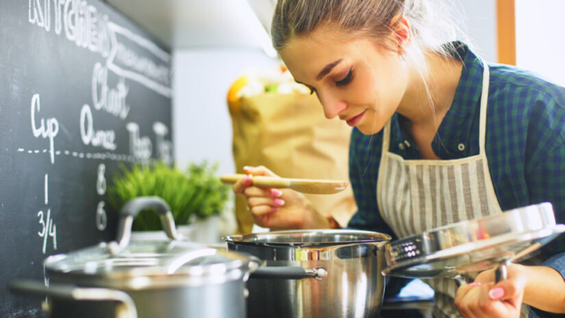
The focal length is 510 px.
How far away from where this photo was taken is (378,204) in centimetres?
106

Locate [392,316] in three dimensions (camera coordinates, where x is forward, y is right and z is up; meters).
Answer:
(0.96, 0.21, -0.30)

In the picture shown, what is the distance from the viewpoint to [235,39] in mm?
1895

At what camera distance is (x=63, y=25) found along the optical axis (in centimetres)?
111

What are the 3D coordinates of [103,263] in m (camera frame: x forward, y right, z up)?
(0.51, -0.18, -0.11)

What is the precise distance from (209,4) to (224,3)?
0.04 m

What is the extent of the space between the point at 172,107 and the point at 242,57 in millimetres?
358

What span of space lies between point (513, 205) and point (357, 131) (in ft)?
1.30

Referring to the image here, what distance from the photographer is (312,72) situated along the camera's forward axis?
31.5 inches

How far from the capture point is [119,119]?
4.85 ft

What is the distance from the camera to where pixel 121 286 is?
1.45 feet

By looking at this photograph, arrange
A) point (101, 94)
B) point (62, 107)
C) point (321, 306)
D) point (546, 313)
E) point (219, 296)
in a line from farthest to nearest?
point (101, 94)
point (62, 107)
point (546, 313)
point (321, 306)
point (219, 296)

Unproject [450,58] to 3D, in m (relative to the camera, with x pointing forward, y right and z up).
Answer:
(0.93, 0.31, 0.18)

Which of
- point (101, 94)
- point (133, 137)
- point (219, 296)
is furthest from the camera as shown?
point (133, 137)

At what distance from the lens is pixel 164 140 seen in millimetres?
1920

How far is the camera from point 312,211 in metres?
1.08

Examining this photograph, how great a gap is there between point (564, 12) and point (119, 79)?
1.18 metres

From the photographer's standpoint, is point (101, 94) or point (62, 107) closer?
point (62, 107)

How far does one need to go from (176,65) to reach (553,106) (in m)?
1.57

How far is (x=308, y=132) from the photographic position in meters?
1.40

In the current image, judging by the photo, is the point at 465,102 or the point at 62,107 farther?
the point at 62,107

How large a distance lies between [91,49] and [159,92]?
0.57 meters

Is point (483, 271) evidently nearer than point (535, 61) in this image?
Yes
